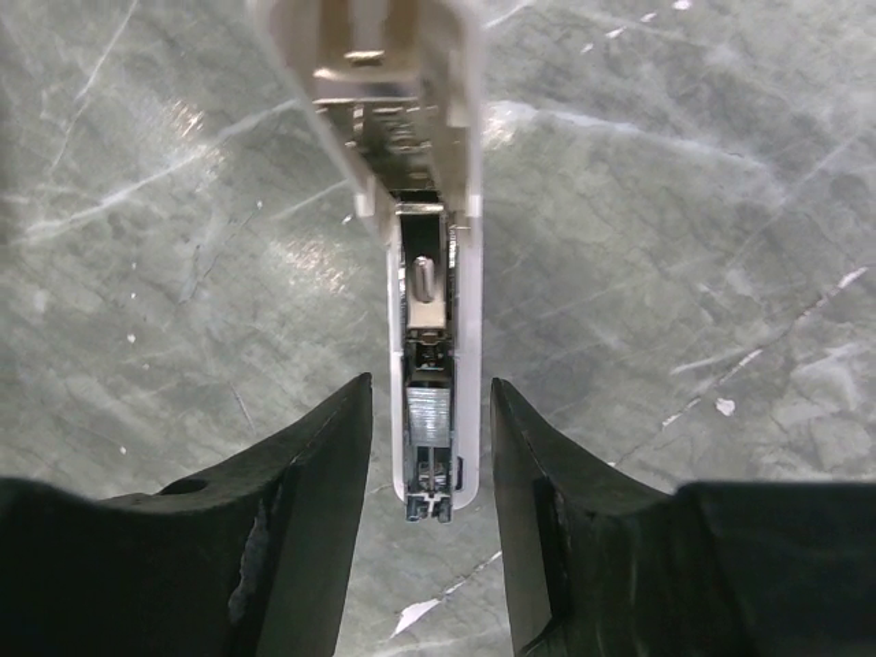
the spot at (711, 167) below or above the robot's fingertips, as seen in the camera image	above
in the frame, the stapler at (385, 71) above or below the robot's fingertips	above
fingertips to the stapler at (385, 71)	0.096 m
